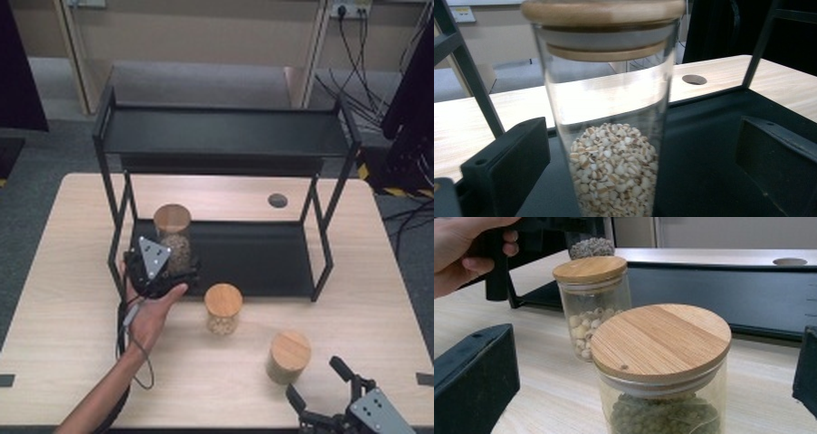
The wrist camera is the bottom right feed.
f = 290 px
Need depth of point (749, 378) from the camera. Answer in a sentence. In this image, the depth of point (749, 378) is roughly 0.249 meters.
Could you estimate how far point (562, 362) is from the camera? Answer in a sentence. From the lens, point (562, 362) is about 0.302 meters away.
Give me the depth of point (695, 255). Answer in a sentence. The image puts point (695, 255) at a depth of 0.645 meters.
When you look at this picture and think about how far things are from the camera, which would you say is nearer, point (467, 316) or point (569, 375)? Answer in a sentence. Of point (569, 375) and point (467, 316), the one nearer the lens is point (569, 375).
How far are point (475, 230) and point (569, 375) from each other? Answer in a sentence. The vector from point (475, 230) to point (569, 375) has a length of 0.175 meters.
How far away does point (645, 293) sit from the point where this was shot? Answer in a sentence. Point (645, 293) appears at a camera distance of 0.446 meters.
